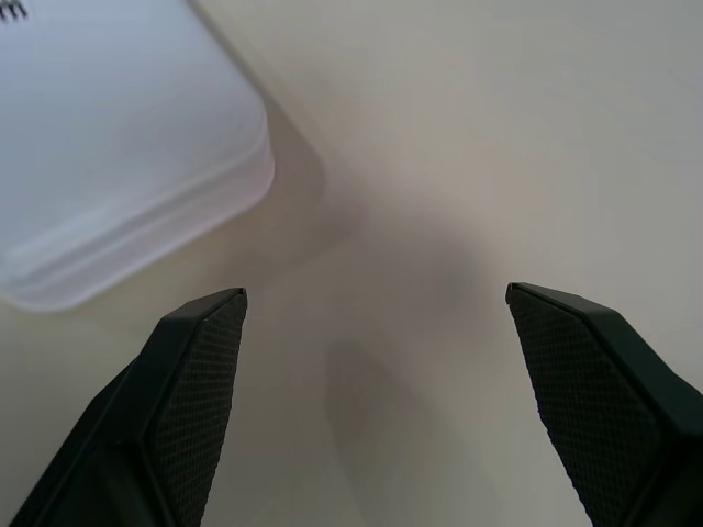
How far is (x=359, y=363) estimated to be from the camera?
0.366ft

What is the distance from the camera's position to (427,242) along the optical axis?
13.5 cm

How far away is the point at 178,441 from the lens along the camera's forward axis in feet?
0.20

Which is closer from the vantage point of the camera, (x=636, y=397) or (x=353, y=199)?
(x=636, y=397)

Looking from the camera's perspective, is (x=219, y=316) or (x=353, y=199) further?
(x=353, y=199)

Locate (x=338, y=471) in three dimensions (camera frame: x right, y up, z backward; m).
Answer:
(-0.001, -0.045, -0.094)

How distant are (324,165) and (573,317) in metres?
0.09

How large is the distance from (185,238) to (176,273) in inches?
0.42

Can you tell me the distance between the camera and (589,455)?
7.0 centimetres

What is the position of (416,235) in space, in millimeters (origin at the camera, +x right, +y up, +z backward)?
(23, 9, -136)

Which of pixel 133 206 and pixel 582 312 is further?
pixel 133 206

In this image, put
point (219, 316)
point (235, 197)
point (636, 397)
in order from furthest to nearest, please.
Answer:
1. point (235, 197)
2. point (219, 316)
3. point (636, 397)

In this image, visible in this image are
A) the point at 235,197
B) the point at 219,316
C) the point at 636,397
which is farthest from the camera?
the point at 235,197

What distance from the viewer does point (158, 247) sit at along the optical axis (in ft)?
0.40

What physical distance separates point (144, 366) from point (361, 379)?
0.193 ft

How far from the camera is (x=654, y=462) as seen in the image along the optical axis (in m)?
0.06

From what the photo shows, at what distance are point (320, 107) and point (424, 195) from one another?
49 mm

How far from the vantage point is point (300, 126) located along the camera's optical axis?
0.15 m

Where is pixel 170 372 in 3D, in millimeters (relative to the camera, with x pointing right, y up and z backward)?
(-25, -15, -62)

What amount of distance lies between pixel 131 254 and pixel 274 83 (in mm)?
78

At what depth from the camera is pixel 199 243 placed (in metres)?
0.13

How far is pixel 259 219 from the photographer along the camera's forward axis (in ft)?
0.44
